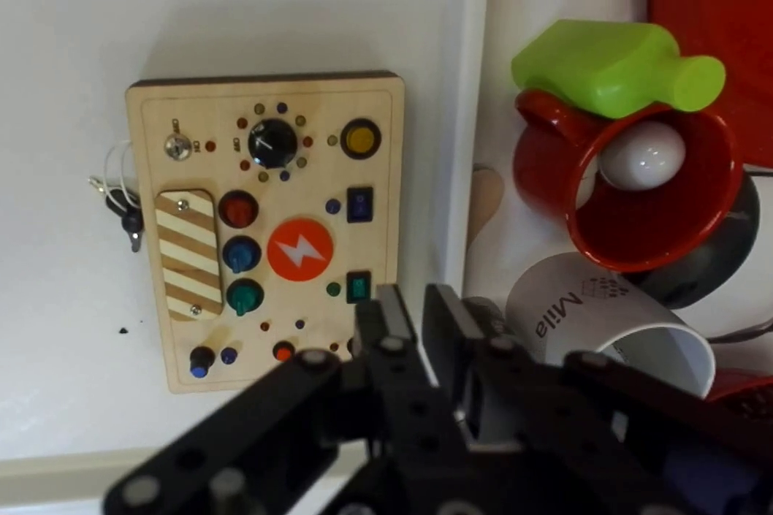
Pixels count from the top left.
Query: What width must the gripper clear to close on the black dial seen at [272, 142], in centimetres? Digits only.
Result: 2.7
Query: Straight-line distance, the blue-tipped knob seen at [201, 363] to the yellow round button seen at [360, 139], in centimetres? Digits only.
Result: 16.5
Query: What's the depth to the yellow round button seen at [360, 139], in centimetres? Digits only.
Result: 29.7
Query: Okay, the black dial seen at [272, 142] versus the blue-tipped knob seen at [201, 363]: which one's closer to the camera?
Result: black dial
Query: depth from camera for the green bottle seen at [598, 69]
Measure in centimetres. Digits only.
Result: 24.7
